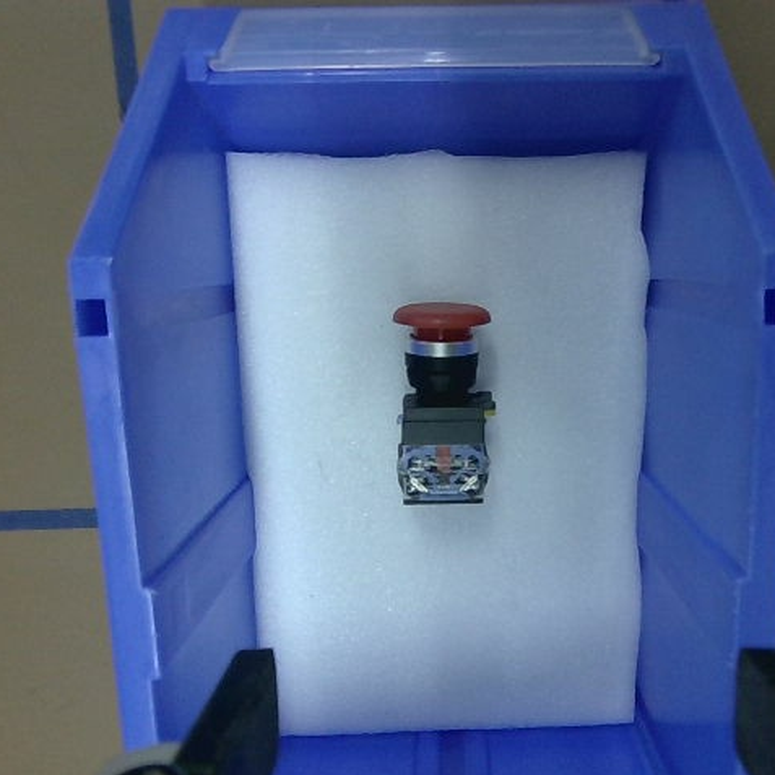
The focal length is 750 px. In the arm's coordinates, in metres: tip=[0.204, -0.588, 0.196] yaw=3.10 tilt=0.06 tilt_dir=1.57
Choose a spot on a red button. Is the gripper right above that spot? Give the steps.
Red button: at (434, 320)
Where the gripper would land: (484, 475)
Offset right in the image: about -0.019 m
Offset up in the image: about 0.063 m
Image right, in the arm's axes = (cos(yaw), sin(yaw)) = (cos(3.10), sin(3.10)) = (-0.999, 0.042)
Image up, in the arm's axes = (-sin(yaw), cos(yaw)) = (-0.042, -0.999)
Move = offset right * image right + offset up * image up = -0.019 * (-0.999, 0.042) + 0.063 * (-0.042, -0.999) = (0.016, -0.064) m
New position = tip + move = (0.204, -0.588) + (0.016, -0.064) = (0.220, -0.652) m
Distance to move = sqrt(0.016^2 + (-0.064)^2) = 0.066 m
Lined up (within 0.02 m)? 0.066 >= 0.02, so no
